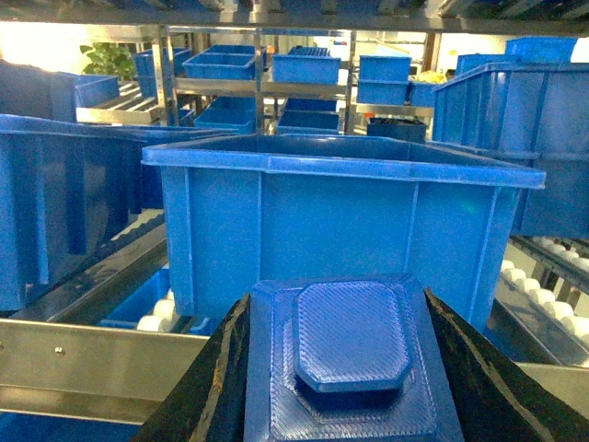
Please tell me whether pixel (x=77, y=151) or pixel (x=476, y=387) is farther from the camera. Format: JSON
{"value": "pixel (x=77, y=151)"}
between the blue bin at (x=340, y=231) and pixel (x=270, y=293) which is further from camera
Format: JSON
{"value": "blue bin at (x=340, y=231)"}
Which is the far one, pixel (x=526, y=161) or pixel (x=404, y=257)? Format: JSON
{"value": "pixel (x=526, y=161)"}
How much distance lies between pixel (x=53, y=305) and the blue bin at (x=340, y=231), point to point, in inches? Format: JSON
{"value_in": 11.8}
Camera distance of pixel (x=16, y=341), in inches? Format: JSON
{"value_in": 13.0}
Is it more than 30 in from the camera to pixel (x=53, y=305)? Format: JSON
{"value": false}
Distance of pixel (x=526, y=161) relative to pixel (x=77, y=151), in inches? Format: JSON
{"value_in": 29.2}
